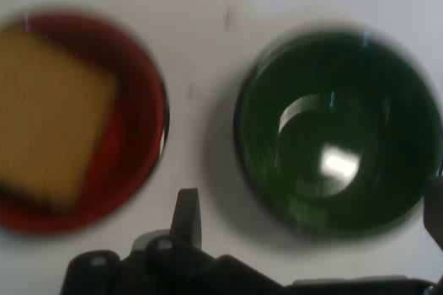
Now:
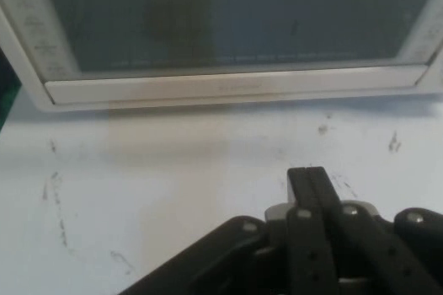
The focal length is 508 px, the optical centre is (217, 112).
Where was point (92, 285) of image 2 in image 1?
out of view
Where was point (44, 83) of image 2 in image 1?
out of view
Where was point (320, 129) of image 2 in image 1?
out of view
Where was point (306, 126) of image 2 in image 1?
out of view
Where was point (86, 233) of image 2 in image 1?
out of view
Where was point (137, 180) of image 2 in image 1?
out of view
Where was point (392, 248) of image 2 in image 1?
on the gripper
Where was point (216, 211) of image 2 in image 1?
out of view
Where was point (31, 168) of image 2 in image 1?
out of view
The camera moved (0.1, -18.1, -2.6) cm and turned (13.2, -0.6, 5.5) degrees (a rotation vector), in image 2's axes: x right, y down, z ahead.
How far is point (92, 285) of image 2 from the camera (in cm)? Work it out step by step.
Match in image 1: out of view, so can't triangulate
Estimated depth ≈ 47.3 cm
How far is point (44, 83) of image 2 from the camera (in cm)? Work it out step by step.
Match in image 1: out of view, so can't triangulate
Estimated depth ≈ 51.6 cm
